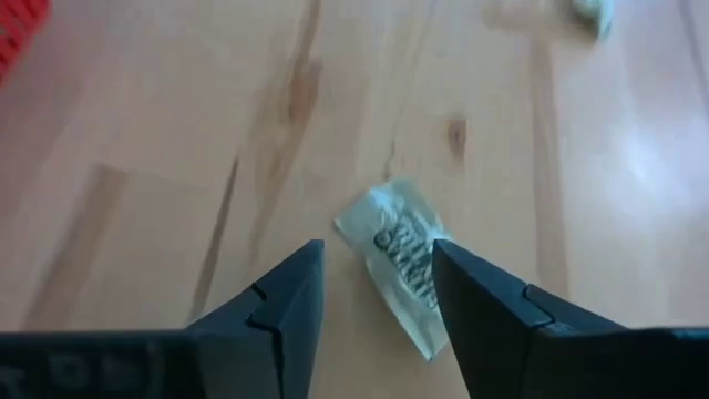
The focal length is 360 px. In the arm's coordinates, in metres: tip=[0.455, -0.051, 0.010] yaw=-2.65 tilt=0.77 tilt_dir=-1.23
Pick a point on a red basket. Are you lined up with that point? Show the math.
Red basket: at (18, 34)
Going straight down, the gripper lands at: (380, 267)
Offset right in the picture: about -0.127 m
Offset up in the picture: about 0.074 m
Picture right, in the arm's axes = (cos(yaw), sin(yaw)) = (cos(-2.65), sin(-2.65)) = (-0.882, -0.472)
Picture up, in the arm's axes = (-sin(yaw), cos(yaw)) = (0.472, -0.882)
Move = offset right * picture right + offset up * picture up = -0.127 * (-0.882, -0.472) + 0.074 * (0.472, -0.882) = (0.147, -0.005) m
Goal = tip + move = (0.455, -0.051) + (0.147, -0.005) = (0.602, -0.056) m
Distance to move = sqrt(0.147^2 + (-0.005)^2) = 0.147 m
Lined up (within 0.02 m)? 0.147 >= 0.02, so no
